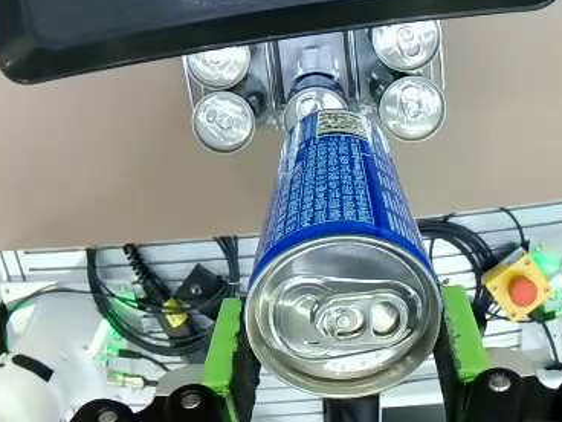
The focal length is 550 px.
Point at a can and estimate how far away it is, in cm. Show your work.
Location: (405, 46)
Opposite edges: (376, 51), (440, 43)
Size in the image = √((440 - 376)² + (51 - 43)²) = 64 px
Physical size ≈ 4.9 cm
Depth = focal length × physical size / size in the image = 550 × 4.9 / 64 = 42.1 cm
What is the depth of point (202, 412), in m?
0.108
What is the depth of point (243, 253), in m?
0.771
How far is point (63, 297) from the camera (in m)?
0.790
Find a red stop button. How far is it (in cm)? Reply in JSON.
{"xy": [524, 294], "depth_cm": 68.5}
